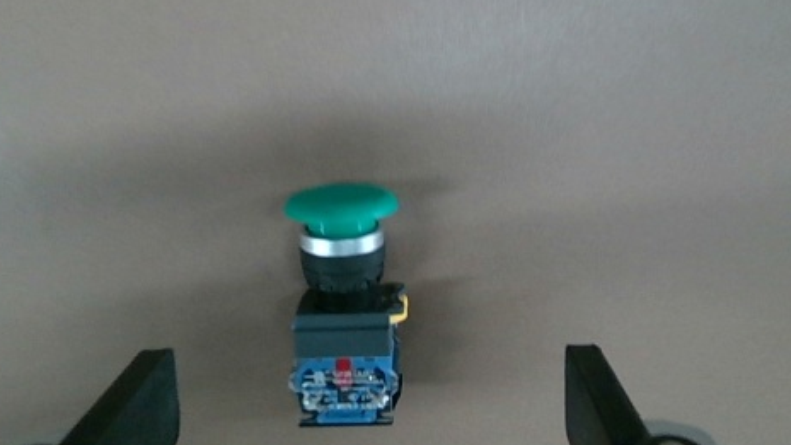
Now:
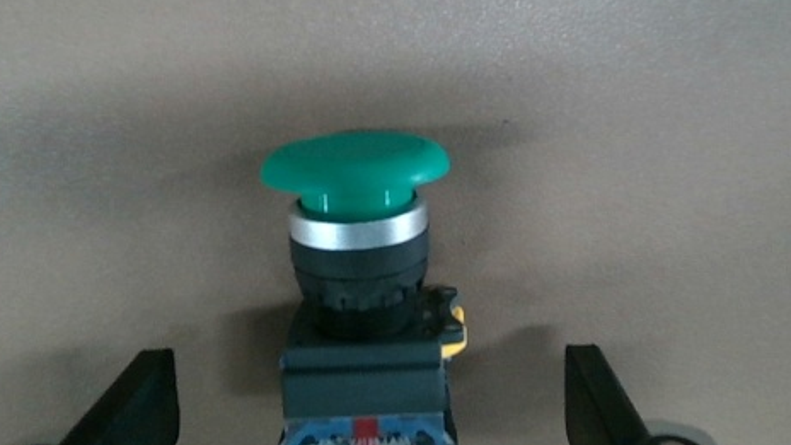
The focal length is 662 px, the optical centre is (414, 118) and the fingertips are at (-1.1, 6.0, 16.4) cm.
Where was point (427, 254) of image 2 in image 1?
[383, 260]
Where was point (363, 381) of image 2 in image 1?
[343, 336]
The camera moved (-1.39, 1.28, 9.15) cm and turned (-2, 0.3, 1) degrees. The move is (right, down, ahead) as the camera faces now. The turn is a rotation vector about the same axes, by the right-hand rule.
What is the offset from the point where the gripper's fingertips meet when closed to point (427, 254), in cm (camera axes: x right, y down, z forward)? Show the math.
In image 1: (383, 260)
Lens distortion: small
Without the rotation = (383, 260) rotated by (2, -0.3, -1) degrees = (382, 237)
Disparity in x = 382 - 427 = -45 px
Pixels from centre = 382 - 414 = -32 px
Depth = (focal length * move right - pixels from centre * move ahead) / disparity = (662 * (-1.39) - (-32) * 9.15) / (-45) = (-920.18 - (-292.8)) / (-45) = -627.38 / (-45) = 13.9 cm
Right of the camera = (x - centre x) * depth / focal length = (427 - 414) * 13.9 / 662 = 0.3 cm
Down from the camera = (y - centre y) * depth / focal length = (254 - 118) * 13.9 / 662 = 2.9 cm
From the fingertips = (right, down, depth) - fingertips = (0.3, 2.9, 13.9) - (-1.1, 6.0, 16.4) = (1.4, -3.1, -2.5) cm
Would closing now pinch that exact spot? no
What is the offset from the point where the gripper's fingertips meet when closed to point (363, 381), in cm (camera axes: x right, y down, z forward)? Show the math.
In image 1: (343, 336)
Lens distortion: small
Without the rotation = (343, 336) rotated by (2, -0.3, -1) degrees = (344, 312)
Disparity in y = 312 - 381 = -69 px
Pixels from centre = 312 - 118 = 194 px
Depth = (focal length * move down - pixels from centre * move ahead) / disparity = (662 * 1.28 - 194 * 9.15) / (-69) = (847.36 - 1775.1) / (-69) = -927.74 / (-69) = 13.4 cm
Right of the camera = (x - centre x) * depth / focal length = (363 - 414) * 13.4 / 662 = -1.0 cm
Down from the camera = (y - centre y) * depth / focal length = (381 - 118) * 13.4 / 662 = 5.3 cm
From the fingertips = (right, down, depth) - fingertips = (-1.0, 5.3, 13.4) - (-1.1, 6.0, 16.4) = (0.1, -0.7, -3.0) cm
Would closing now pinch that exact spot? maybe
